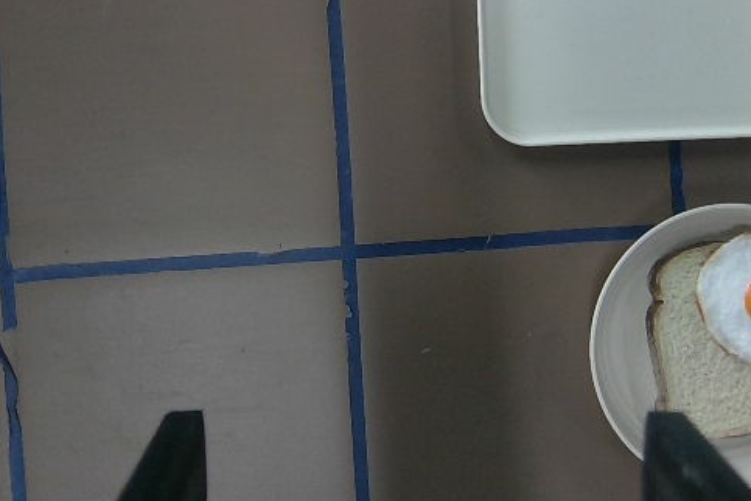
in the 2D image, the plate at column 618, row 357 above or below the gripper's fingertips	above
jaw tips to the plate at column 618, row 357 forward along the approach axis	34 centimetres
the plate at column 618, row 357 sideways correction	right: 17 centimetres
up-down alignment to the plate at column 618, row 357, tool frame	down: 11 centimetres
